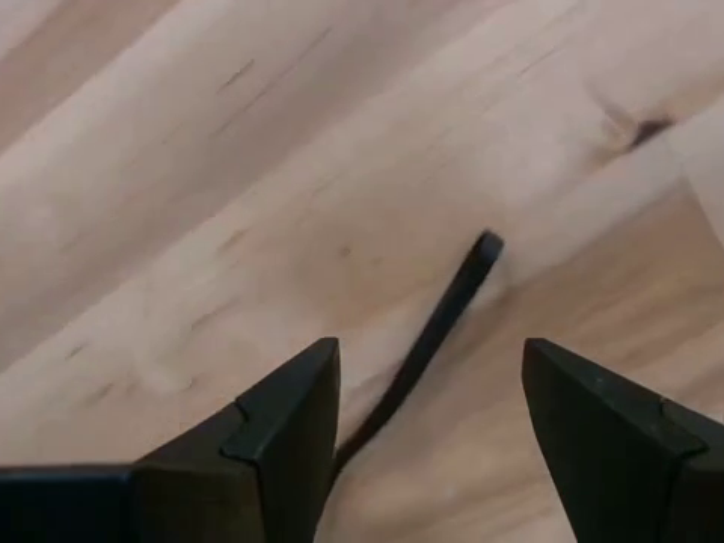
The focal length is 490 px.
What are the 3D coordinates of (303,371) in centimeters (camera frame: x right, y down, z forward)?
(-1.0, 1.7, 8.6)

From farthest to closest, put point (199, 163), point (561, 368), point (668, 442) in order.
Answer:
1. point (199, 163)
2. point (561, 368)
3. point (668, 442)

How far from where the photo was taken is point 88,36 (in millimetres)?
130

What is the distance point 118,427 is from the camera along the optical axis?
15.5 centimetres

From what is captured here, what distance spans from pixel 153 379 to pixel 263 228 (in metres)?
0.06

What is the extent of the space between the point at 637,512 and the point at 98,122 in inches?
5.82

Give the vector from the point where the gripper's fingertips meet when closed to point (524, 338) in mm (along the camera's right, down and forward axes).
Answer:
(26, 0, 23)

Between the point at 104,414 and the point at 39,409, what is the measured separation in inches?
0.84

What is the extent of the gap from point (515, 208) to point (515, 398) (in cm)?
5.3

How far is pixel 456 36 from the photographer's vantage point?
0.12 metres

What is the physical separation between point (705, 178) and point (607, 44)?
1.62 inches

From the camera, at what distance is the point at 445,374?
0.14m

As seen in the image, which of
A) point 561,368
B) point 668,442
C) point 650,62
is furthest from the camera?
point 650,62

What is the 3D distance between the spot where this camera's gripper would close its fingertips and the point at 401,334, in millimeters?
28

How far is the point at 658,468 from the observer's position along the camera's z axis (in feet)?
0.20

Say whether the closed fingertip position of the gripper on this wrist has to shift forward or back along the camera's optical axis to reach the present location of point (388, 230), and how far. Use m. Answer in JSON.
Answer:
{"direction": "forward", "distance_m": 0.021}

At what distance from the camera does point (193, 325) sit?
14.4 centimetres

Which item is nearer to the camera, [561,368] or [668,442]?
[668,442]

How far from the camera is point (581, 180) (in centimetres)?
12.0

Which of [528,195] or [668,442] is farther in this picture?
[528,195]

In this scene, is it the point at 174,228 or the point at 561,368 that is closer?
the point at 561,368

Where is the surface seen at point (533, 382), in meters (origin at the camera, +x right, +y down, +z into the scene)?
(0.035, 0.023, 0.098)

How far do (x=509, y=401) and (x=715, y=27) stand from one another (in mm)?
106

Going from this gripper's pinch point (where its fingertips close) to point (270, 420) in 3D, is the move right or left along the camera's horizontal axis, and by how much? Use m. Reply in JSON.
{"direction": "left", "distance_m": 0.030}

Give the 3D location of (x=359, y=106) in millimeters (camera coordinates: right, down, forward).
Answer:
(0, -42, 124)

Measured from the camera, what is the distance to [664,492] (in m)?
0.06

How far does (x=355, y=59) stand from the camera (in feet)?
0.40
